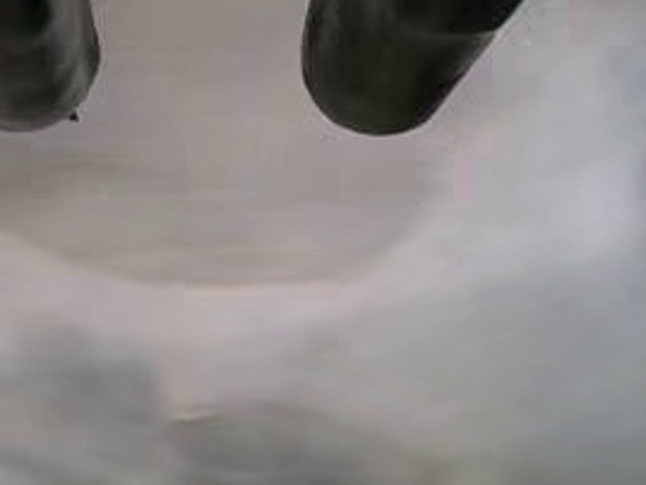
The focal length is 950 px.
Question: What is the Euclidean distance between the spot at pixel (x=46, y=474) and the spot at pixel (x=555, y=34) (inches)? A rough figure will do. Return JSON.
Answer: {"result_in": 17}

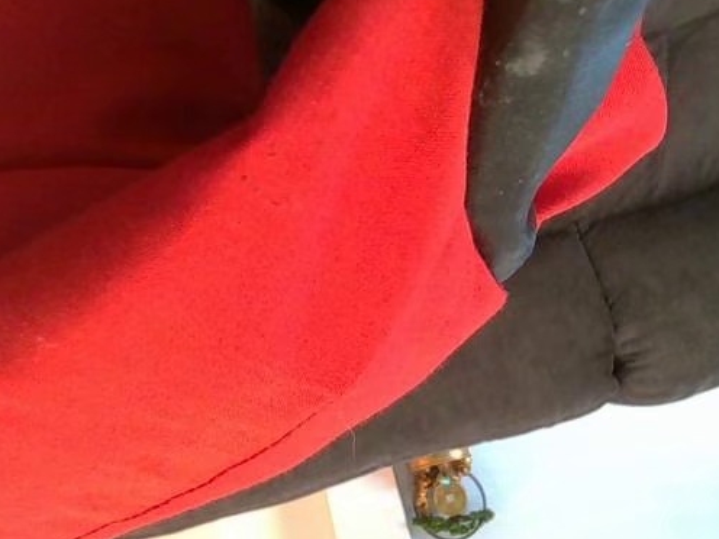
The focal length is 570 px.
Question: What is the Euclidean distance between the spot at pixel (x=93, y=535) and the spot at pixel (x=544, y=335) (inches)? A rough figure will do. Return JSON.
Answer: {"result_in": 22}

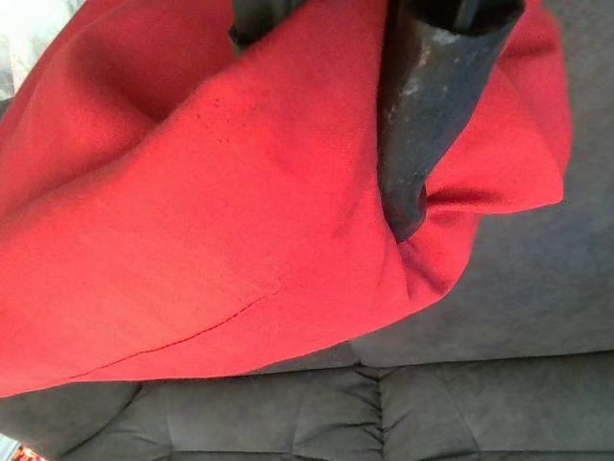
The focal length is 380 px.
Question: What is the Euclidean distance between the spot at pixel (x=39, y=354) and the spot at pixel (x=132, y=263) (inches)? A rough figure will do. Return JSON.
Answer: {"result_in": 2}

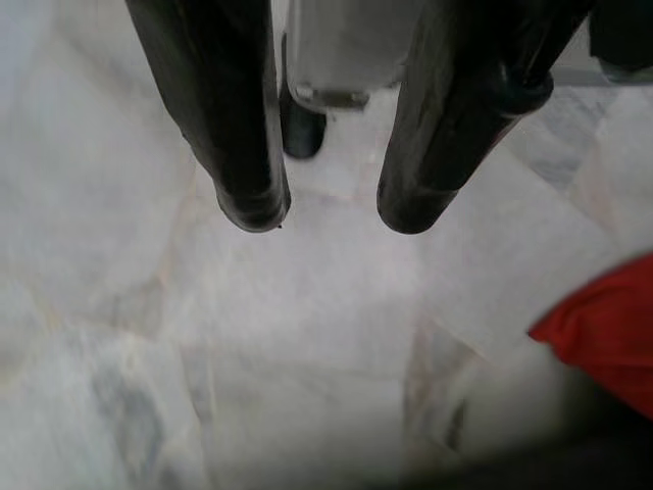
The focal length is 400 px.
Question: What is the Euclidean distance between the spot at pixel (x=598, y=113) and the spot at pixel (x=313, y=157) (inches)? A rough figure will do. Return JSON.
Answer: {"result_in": 18}

